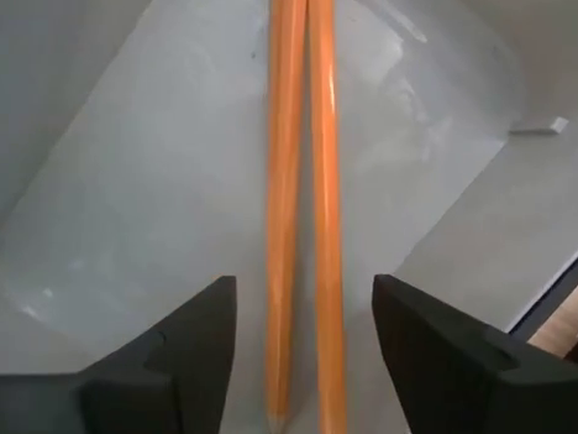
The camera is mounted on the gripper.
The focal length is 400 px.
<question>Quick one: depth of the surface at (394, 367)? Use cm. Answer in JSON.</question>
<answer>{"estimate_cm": 9.3}</answer>
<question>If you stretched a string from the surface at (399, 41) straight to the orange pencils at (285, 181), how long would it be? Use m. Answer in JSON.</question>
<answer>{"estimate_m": 0.061}</answer>
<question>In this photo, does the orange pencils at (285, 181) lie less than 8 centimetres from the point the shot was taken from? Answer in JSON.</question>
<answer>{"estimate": false}</answer>
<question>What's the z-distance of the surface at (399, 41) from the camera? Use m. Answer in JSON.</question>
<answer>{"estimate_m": 0.138}</answer>
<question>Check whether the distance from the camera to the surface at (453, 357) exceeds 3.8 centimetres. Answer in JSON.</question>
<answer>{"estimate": true}</answer>
